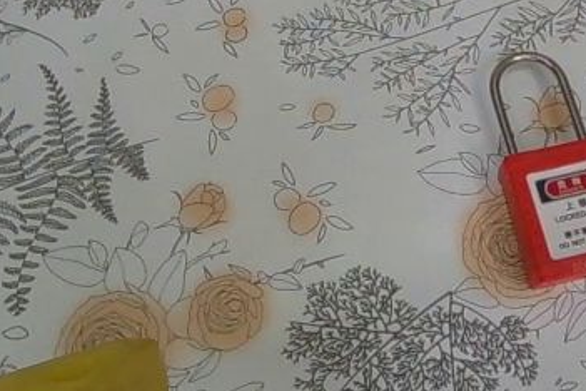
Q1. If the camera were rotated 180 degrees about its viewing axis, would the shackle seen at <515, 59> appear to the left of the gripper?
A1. Yes

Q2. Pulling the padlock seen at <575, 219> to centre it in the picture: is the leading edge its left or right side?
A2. Left

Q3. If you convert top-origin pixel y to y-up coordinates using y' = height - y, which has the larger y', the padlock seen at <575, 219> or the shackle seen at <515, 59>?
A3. The shackle

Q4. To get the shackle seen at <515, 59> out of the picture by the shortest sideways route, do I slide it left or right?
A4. Right

